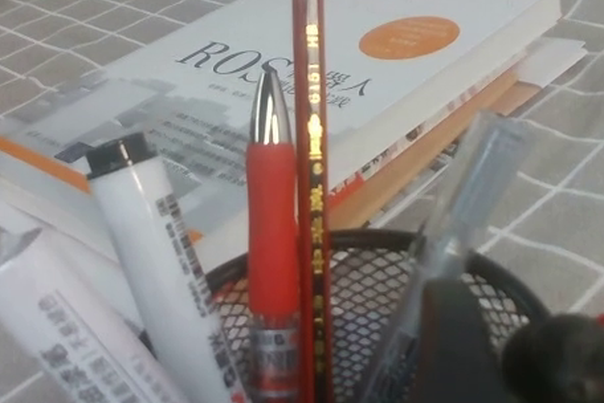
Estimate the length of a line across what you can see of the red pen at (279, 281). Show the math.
Real size ≈ 1.1 cm
Edge pixels: (249, 283), (297, 281)
Size in the image = sqrt((297 - 249)^2 + (283 - 281)^2) = 48 px
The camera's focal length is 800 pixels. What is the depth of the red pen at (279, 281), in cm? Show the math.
Depth = focal length * real size / size in the image = 800 * 1.1 / 48 = 18.3 cm
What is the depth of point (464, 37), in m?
0.397
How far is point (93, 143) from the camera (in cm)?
37.4
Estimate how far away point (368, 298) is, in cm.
19.3
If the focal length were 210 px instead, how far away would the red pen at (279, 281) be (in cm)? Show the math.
Depth = focal length * real size / size in the image = 210 * 1.1 / 48 = 4.8 cm
